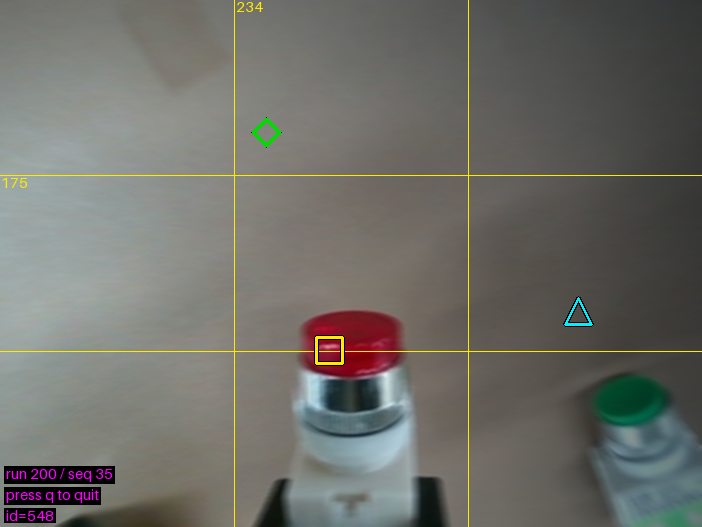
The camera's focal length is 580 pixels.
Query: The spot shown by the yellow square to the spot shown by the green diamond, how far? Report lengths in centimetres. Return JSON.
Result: {"result_cm": 8.6}
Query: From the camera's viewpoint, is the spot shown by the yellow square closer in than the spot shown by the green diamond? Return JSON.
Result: {"result": true}
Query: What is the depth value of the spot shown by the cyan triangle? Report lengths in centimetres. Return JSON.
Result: {"result_cm": 20.1}
